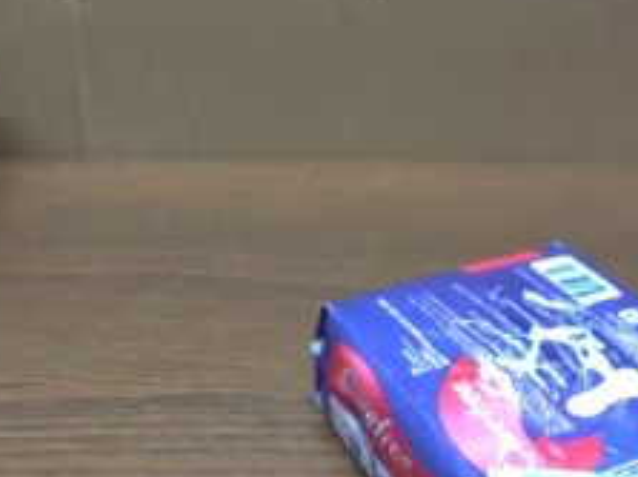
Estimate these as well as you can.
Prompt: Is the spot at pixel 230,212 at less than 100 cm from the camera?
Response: Yes.

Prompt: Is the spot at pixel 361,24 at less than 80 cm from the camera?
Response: Yes.

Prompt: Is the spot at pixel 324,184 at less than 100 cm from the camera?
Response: Yes.

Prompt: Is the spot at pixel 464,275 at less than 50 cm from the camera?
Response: Yes.

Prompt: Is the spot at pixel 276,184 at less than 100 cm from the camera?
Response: Yes.

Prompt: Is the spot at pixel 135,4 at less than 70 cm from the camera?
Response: Yes.

